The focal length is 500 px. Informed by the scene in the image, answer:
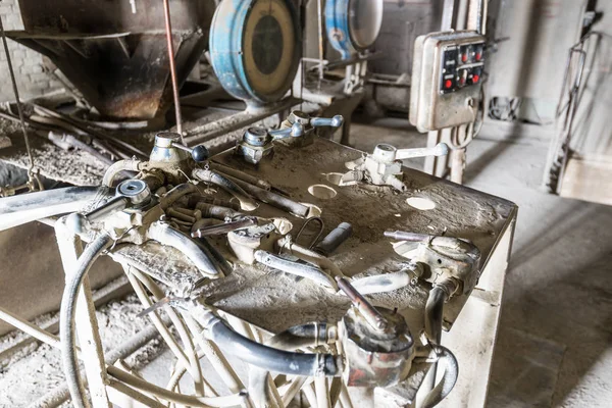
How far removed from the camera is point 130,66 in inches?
95.3

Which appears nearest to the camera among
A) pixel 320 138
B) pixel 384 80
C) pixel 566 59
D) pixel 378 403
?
pixel 378 403

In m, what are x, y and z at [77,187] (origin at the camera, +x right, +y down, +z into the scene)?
(-0.42, -0.03, 0.92)

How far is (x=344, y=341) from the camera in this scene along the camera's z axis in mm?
658

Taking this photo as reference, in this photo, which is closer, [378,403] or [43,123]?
[378,403]

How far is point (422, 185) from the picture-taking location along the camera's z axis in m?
1.24

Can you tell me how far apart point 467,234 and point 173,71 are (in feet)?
3.30

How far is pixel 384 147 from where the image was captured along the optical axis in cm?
117

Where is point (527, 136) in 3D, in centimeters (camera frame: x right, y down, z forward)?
(182, -56, 412)

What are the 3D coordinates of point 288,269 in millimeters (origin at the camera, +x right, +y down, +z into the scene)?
(-28, 104, 789)

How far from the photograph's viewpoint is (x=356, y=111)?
16.1 ft

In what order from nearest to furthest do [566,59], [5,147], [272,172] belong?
[272,172] < [5,147] < [566,59]

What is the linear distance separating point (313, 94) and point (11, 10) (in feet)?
6.90

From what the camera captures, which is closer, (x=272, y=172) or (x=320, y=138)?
(x=272, y=172)

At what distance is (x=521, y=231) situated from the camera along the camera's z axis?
2.89 meters

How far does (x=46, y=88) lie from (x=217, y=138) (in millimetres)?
2155

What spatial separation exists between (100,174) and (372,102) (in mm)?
3305

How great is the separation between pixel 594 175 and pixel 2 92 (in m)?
4.03

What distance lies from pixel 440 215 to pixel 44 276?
167 cm

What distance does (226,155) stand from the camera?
125cm

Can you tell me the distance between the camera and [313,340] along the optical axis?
27.2 inches

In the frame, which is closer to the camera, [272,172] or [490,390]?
[272,172]

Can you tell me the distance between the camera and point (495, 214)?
112 centimetres
